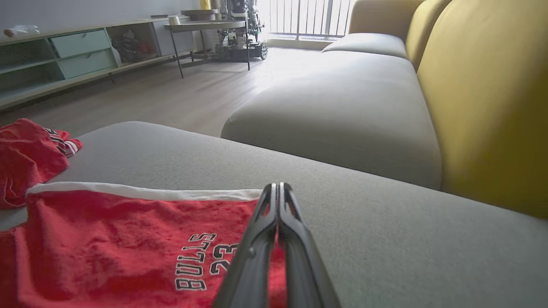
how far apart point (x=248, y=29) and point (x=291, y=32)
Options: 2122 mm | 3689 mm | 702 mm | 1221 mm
1221 mm
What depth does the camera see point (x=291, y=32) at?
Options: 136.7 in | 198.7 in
136.7 in
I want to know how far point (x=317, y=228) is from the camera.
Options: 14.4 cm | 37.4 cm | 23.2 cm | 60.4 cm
23.2 cm
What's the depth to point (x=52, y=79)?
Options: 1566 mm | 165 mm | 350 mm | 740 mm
1566 mm
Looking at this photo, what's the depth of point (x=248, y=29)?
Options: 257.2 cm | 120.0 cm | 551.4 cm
257.2 cm
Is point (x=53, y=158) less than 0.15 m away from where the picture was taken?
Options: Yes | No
No
